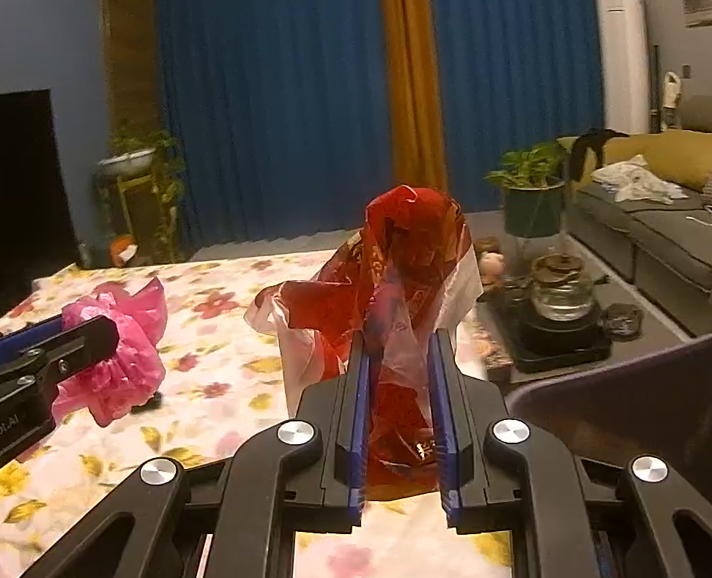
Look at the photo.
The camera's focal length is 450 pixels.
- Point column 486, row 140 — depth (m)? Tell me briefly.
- Point column 486, row 140 lies at roughly 2.98 metres from the camera.
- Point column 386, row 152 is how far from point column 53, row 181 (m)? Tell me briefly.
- The straight-line distance between point column 53, row 181 and point column 386, row 152 is 2.19 metres.
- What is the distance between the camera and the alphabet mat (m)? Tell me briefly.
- No alphabet mat in view, so I can't say.
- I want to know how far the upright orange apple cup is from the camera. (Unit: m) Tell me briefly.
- I don't see any upright orange apple cup in this image.
